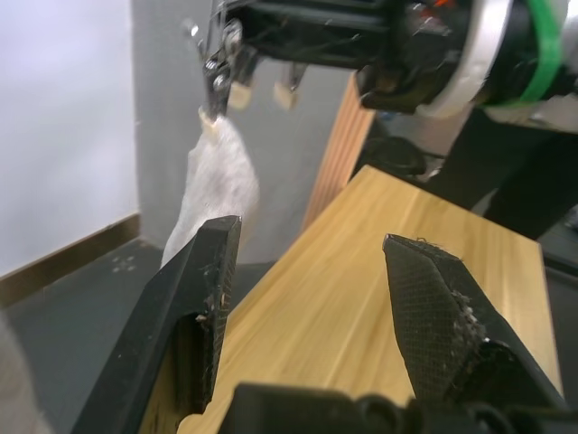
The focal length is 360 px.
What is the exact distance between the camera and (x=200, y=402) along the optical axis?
6.8 cm

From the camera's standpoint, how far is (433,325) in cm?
7.2

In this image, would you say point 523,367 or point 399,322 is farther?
point 399,322

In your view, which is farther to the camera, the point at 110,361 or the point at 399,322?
the point at 399,322

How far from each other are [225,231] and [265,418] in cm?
4.4

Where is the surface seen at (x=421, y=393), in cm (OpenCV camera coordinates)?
(2.8, 3.7, 7.4)

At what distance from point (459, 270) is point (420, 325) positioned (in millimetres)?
15

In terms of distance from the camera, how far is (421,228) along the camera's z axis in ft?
1.514

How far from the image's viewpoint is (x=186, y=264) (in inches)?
2.75

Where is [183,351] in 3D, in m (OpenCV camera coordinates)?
(-0.018, 0.023, 0.062)

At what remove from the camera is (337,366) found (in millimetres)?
274

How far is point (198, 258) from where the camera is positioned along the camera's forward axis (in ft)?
0.234

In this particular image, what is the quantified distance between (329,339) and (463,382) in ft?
0.796

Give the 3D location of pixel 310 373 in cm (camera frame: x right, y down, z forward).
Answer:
(1.7, 11.9, 26.9)

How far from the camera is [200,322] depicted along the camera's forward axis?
0.061 metres

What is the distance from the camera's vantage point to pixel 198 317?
61 mm

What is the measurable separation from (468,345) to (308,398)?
0.109ft

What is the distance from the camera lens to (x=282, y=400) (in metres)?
0.044

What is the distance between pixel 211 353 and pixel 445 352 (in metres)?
0.044
